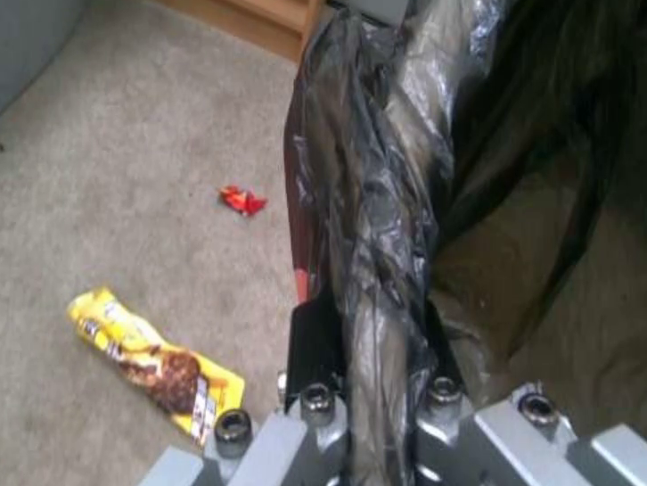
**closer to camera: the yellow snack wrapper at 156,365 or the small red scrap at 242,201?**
The yellow snack wrapper is closer.

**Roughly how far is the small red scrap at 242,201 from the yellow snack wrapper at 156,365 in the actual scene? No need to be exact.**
Roughly 263 mm.

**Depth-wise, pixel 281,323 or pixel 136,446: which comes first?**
Pixel 136,446 is closer to the camera.

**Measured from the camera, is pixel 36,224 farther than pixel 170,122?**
Nope.

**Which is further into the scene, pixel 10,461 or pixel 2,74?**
Pixel 2,74 is deeper.

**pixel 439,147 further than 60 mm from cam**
Yep.

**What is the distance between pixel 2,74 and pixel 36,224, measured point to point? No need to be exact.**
Best guess: 191 mm.

